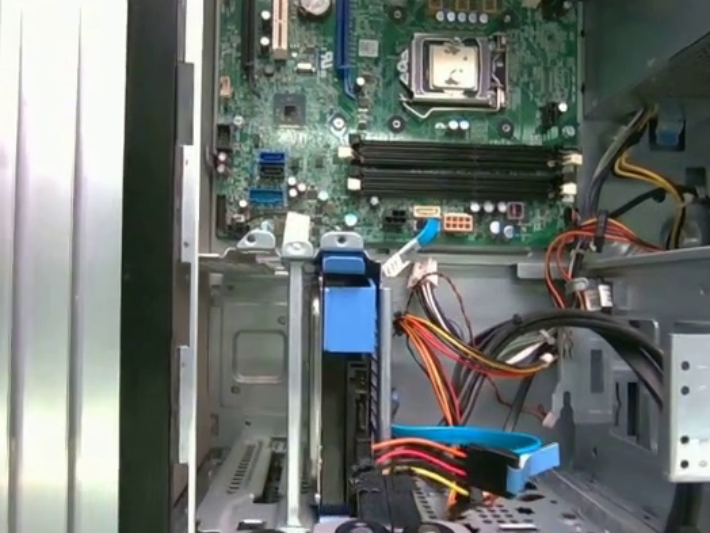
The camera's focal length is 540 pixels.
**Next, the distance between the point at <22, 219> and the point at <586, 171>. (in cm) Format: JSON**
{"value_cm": 38.8}

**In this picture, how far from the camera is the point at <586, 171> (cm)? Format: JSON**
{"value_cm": 37.9}

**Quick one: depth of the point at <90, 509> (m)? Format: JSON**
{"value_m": 0.349}

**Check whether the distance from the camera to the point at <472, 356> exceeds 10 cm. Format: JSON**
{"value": true}

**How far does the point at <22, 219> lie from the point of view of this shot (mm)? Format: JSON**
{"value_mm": 356}

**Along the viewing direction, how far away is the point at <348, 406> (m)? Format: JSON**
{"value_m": 0.217}

